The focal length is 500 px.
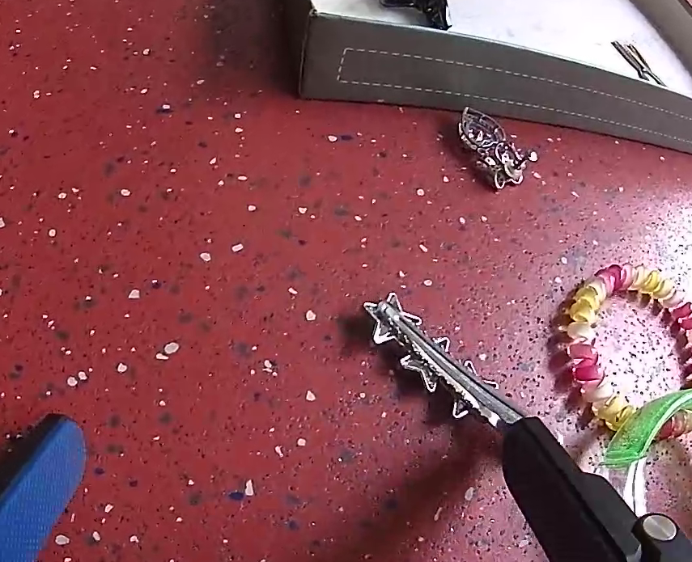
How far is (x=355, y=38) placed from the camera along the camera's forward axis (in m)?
0.150

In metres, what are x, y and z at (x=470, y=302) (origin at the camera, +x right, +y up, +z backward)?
(0.037, -0.006, -0.146)

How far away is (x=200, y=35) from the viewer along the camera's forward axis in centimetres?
18.2

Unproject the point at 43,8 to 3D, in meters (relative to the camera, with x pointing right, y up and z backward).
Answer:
(-0.141, 0.132, -0.181)

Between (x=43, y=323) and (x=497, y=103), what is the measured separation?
175 mm

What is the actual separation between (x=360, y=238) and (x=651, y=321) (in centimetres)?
11.2

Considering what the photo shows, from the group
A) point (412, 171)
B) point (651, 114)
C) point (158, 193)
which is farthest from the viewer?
point (651, 114)

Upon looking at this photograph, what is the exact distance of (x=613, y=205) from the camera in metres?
0.182

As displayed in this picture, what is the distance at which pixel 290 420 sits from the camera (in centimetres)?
12.1

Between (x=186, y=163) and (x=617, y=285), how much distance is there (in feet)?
0.492

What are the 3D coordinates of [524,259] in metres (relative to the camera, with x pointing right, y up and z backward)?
(0.059, 0.007, -0.158)

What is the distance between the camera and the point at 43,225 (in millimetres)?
132

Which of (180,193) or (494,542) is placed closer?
(494,542)

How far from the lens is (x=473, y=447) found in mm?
126

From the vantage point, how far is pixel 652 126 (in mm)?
195

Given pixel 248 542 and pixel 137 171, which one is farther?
pixel 137 171

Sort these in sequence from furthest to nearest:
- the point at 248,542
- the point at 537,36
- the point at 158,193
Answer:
the point at 537,36
the point at 158,193
the point at 248,542

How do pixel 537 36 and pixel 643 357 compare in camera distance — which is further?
pixel 537 36

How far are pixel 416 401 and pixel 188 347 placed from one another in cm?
6.1

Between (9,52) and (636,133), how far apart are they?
286 mm

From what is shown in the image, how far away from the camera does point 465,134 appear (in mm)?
171

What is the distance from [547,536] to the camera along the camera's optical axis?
0.287 feet

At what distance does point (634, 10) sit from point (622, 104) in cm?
19.8
